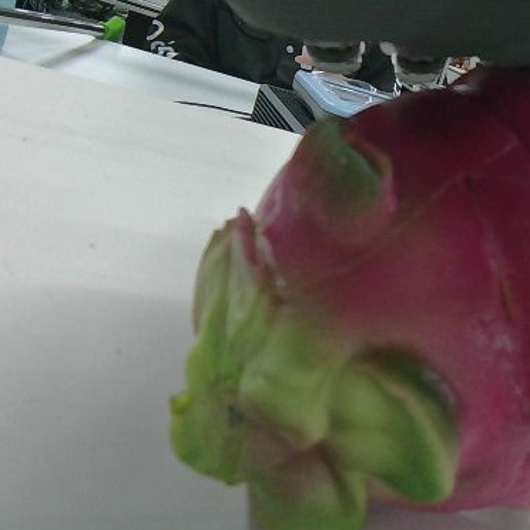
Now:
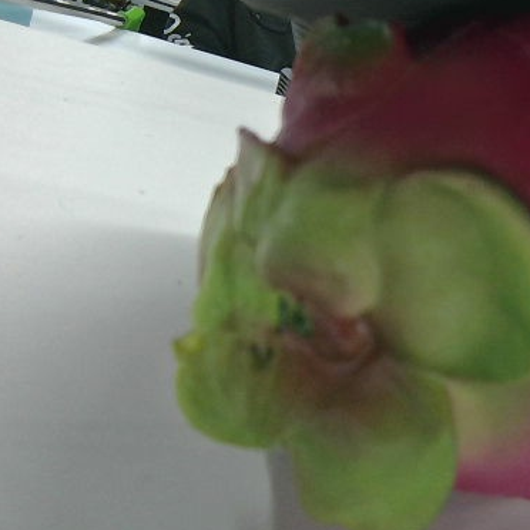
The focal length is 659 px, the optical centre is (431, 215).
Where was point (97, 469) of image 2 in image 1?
out of view
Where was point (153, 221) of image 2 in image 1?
[101, 280]
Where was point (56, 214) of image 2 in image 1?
[0, 278]
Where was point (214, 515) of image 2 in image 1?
out of view
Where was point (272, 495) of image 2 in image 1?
out of view
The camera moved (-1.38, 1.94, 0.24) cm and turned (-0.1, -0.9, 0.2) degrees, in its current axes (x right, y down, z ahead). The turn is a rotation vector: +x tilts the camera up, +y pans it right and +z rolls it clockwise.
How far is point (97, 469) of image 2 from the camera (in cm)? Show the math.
Same point in image 1: out of view, so can't triangulate
Estimated depth ≈ 11.2 cm
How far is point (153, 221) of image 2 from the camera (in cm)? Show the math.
Same point in image 1: (101, 280)
Lens distortion: small
With the camera's turn undone = (101, 280) rotated by (0.1, 0.9, -0.2) degrees = (114, 279)
Shift in y = 279 - 221 = 58 px
Pixels from centre = 279 - 215 = 64 px
Depth = (focal length * move down - pixels from centre * move ahead) / shift = (659 * 1.94 - 64 * 0.24) / 58 = (1278.46 - 15.36) / 58 = 1263.1 / 58 = 21.8 cm
